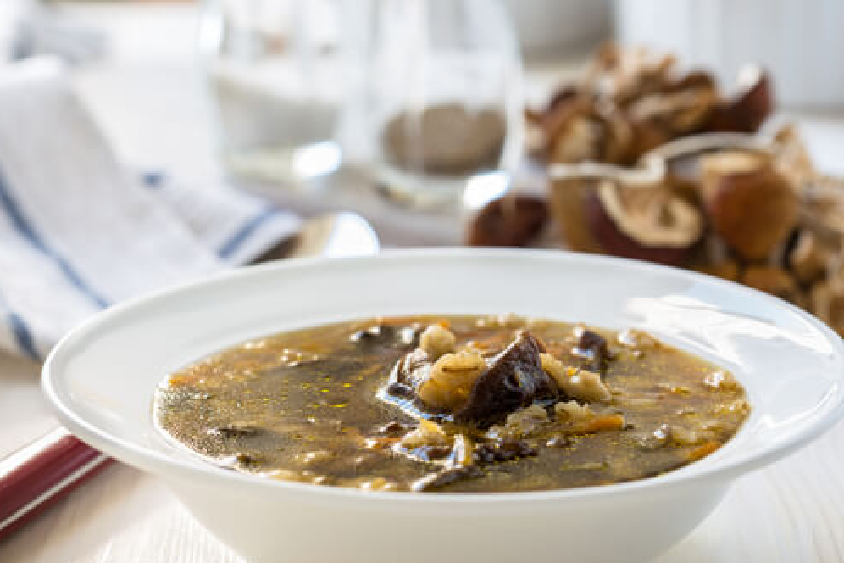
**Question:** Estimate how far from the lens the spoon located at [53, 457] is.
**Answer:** 575 mm.

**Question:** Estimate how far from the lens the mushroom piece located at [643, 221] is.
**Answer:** 760 mm.

